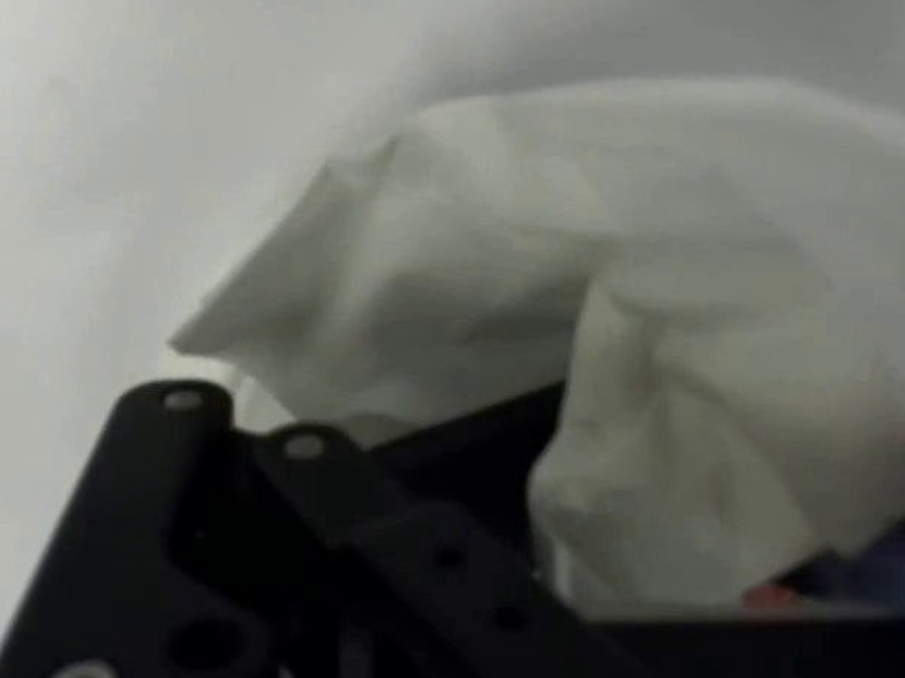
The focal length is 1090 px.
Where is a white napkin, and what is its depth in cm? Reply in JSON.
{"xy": [823, 322], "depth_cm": 12.3}
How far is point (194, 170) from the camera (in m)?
0.155
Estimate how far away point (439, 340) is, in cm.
15.2
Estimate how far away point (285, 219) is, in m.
0.155
